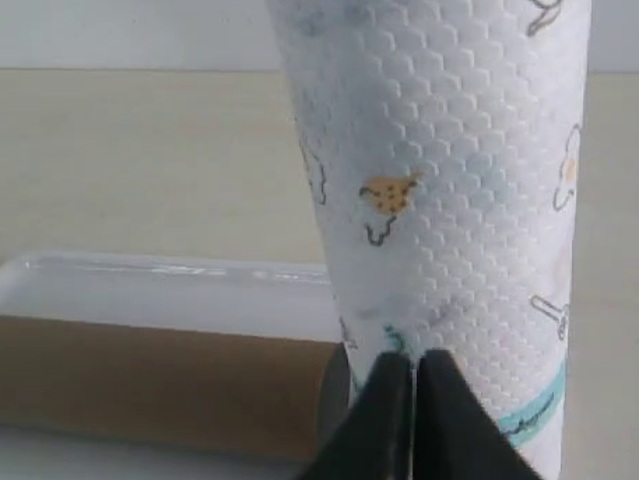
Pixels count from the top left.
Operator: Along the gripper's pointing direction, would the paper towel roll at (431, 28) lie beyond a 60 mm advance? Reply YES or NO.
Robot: NO
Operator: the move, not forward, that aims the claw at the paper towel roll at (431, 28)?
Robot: 4 mm right; 59 mm up
